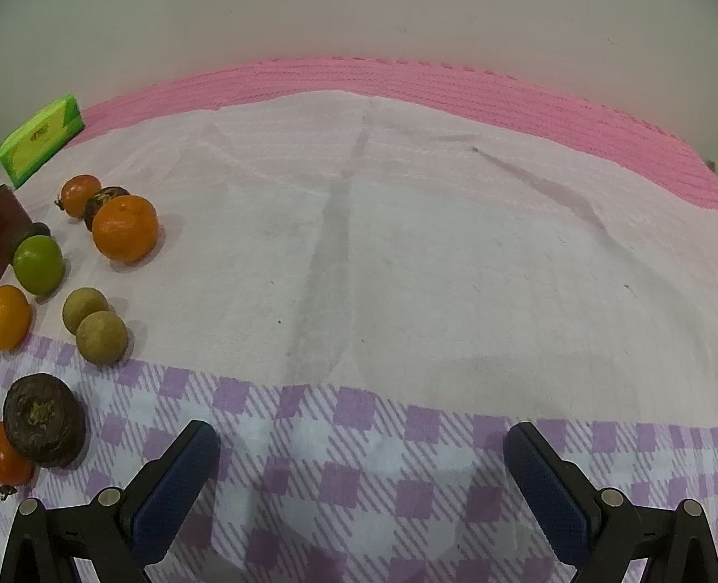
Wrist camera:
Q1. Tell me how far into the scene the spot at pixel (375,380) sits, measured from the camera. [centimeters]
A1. 12.4 centimeters, roughly.

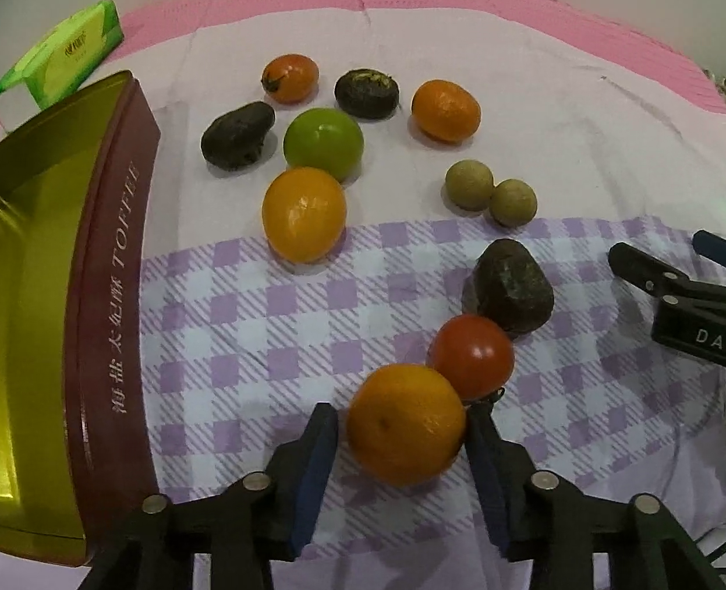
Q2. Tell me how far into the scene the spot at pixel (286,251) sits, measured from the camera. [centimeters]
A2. 13.9 centimeters, roughly.

